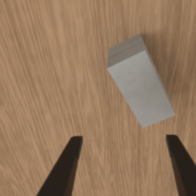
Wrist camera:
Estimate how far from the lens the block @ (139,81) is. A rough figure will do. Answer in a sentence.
The depth is 188 millimetres.
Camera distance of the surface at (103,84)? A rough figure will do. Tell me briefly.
Looks like 247 millimetres.
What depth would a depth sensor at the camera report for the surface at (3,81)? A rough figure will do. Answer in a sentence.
It's about 254 millimetres away.
